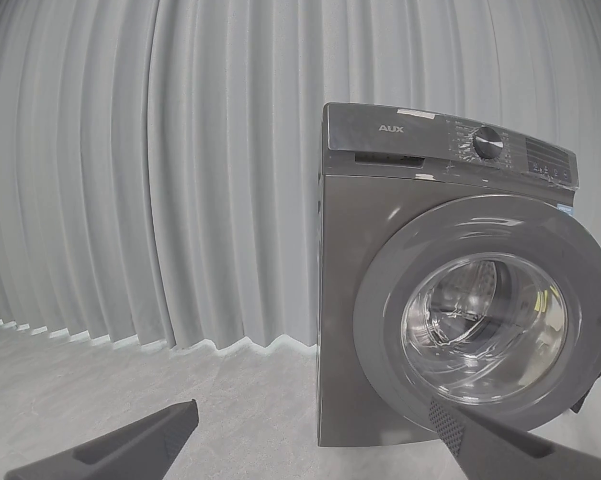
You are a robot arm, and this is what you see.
How much farther into the scene does the surface at (x=403, y=410) lie than the surface at (x=370, y=202), in centimeters?
Around 6.4 cm
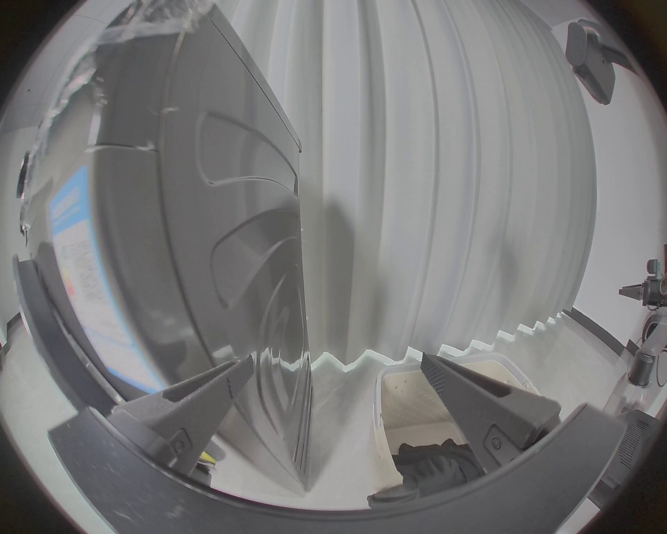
How much farther into the scene does the surface at (x=341, y=237) lie than the surface at (x=286, y=252), in centimeters?
Around 30.1 cm
